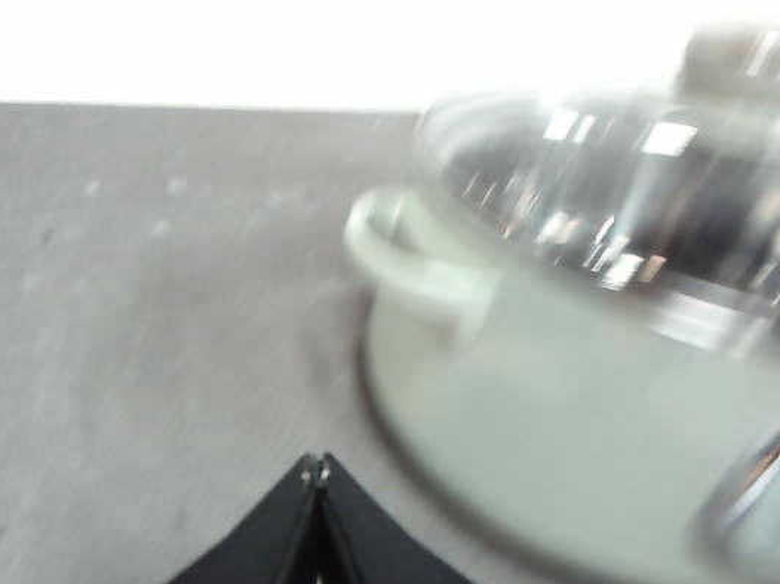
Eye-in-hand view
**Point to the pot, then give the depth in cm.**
(573, 414), 23.4 cm

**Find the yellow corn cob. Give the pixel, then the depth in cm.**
This photo doesn't show any yellow corn cob.

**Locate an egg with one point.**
I don't see the egg anywhere in the frame.

